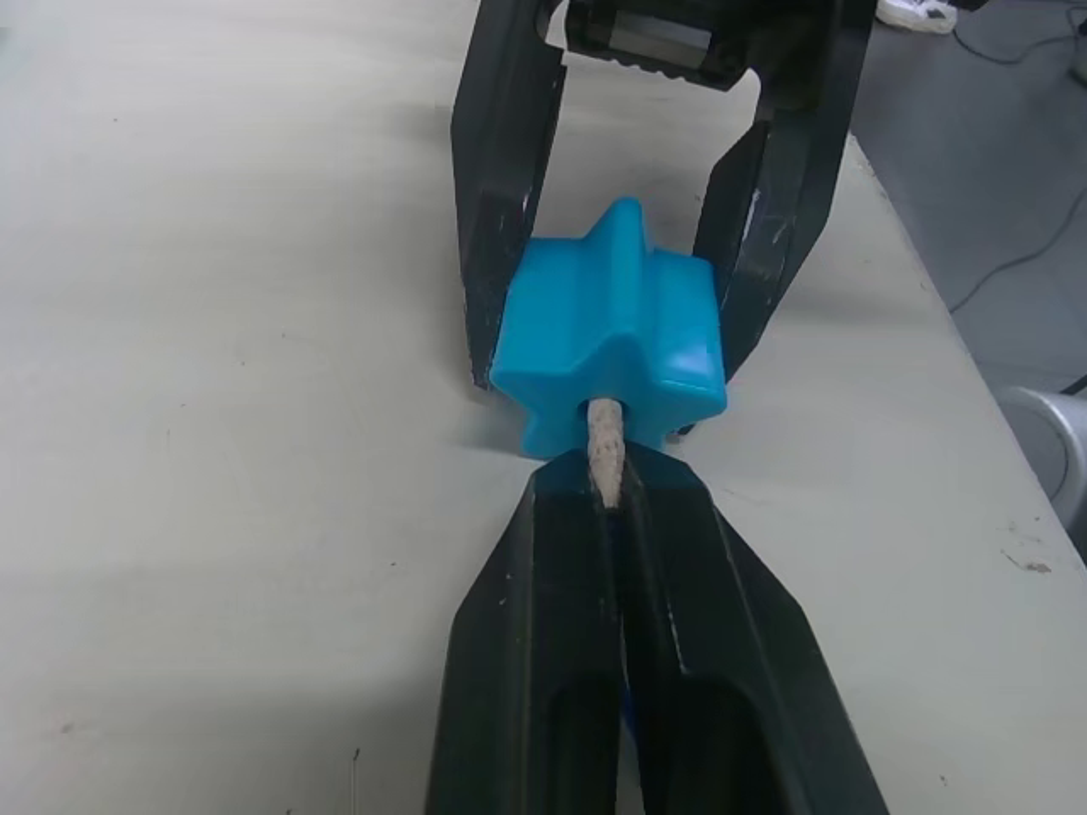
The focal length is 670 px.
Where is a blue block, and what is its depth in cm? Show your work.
Pixel: (608, 314)
Edge pixels: (500, 338), (717, 315)
Span in pixels = √((717 - 500)² + (338 - 315)²) = 218 px
Actual span ≈ 3.1 cm
Distance = focal length · actual span / span in pixels = 670 · 3.1 / 218 = 9.5 cm
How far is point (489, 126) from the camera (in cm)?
10.1
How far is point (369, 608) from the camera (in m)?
0.091
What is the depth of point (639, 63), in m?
0.126
